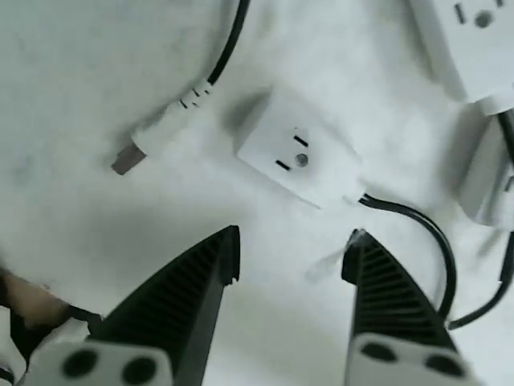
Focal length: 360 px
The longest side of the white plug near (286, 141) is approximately 58mm.
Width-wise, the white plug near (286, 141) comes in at 31mm.
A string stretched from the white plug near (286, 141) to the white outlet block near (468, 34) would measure 71mm.
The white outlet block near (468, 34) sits 124mm from the camera.
